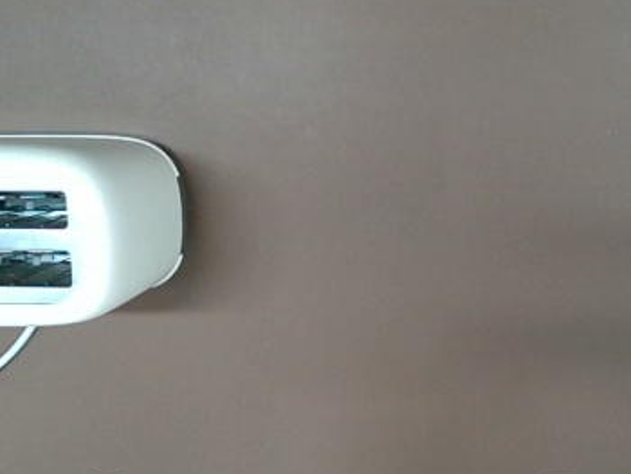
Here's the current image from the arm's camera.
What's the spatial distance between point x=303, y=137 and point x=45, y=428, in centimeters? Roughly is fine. ~38cm.
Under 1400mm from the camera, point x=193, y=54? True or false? True.
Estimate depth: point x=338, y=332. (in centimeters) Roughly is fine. ~65cm.
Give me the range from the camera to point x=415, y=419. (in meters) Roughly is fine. ~0.66m.
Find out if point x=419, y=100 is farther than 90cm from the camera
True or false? False.
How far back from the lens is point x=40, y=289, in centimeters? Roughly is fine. ~52cm.
